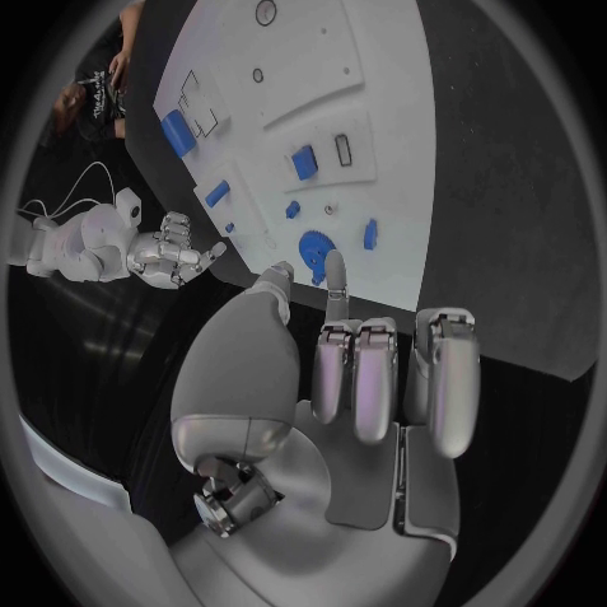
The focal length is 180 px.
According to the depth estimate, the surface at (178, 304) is 1111 mm from the camera.
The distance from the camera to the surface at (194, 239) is 519 mm.
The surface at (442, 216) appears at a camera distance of 123 mm.
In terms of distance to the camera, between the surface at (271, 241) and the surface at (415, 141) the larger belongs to the surface at (271, 241).
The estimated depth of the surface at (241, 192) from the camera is 222 mm.
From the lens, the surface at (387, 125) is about 98 mm away.
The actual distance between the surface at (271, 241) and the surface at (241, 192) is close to 90 mm.
